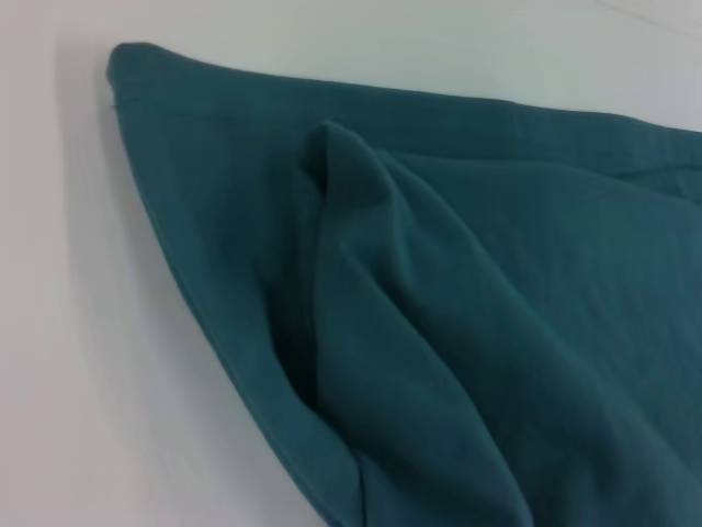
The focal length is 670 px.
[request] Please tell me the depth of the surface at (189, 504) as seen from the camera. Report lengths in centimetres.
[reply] about 19.6 centimetres
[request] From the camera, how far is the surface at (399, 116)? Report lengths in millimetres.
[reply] about 288 millimetres
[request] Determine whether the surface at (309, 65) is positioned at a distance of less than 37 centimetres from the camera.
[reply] yes
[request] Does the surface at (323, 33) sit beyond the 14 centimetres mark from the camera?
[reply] yes
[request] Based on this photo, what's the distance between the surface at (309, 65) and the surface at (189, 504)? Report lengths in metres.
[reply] about 0.175 metres
